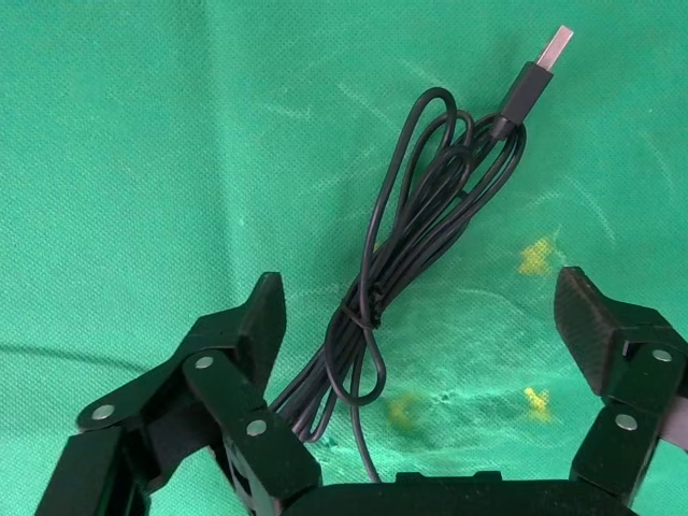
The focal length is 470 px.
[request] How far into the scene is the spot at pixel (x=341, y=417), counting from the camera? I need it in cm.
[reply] 16.2 centimeters
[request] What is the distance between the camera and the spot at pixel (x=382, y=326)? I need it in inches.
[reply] 6.0 inches
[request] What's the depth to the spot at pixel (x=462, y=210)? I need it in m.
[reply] 0.140 meters
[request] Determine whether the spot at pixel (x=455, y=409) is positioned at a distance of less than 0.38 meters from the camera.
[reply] yes
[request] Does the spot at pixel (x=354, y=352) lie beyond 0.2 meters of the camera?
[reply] no
